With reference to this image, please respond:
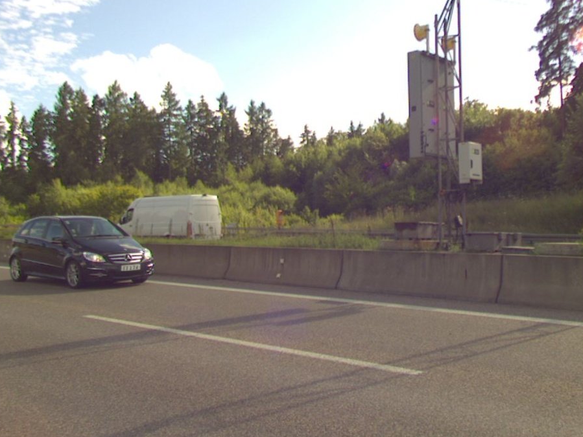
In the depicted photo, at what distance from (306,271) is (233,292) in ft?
5.34

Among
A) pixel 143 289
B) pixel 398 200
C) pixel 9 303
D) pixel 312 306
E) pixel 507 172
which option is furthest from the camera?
pixel 398 200

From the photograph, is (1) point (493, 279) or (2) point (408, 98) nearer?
(1) point (493, 279)

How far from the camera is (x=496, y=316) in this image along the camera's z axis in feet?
30.7

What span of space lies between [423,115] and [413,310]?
13.2 ft

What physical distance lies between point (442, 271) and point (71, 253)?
8.81 m

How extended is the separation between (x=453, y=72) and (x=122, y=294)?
7911mm

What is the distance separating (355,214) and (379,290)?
132 ft

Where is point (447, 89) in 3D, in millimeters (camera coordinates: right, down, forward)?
(3157, -2528, 12853)

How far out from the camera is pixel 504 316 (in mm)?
9251

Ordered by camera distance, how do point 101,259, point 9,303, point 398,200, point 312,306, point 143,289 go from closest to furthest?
point 312,306, point 9,303, point 143,289, point 101,259, point 398,200

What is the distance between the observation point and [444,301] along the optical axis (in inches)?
437

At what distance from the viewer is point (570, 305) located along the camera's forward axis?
978 cm

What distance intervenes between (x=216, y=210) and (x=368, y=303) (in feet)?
57.4

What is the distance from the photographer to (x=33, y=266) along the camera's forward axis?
15363 mm

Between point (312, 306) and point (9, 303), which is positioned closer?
point (312, 306)

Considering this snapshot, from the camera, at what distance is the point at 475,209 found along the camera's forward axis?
126ft

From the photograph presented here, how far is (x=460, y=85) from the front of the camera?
12398 millimetres

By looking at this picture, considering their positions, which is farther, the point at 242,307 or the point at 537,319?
the point at 242,307

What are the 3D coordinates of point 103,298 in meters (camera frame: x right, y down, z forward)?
(-3.64, 1.51, 12.85)

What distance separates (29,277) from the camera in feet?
50.4

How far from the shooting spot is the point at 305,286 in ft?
44.6

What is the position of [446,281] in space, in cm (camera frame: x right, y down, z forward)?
(279, 110, 1147)
